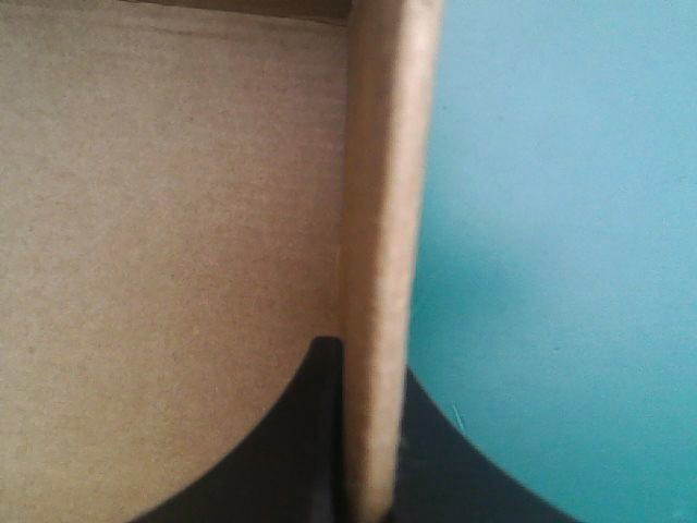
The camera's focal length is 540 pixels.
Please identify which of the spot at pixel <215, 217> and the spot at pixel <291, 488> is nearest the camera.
spot at pixel <291, 488>
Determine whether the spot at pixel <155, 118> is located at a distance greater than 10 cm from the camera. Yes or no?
Yes
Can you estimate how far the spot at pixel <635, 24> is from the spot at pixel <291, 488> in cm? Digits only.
13.9
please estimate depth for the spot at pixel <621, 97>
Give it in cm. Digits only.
14.3
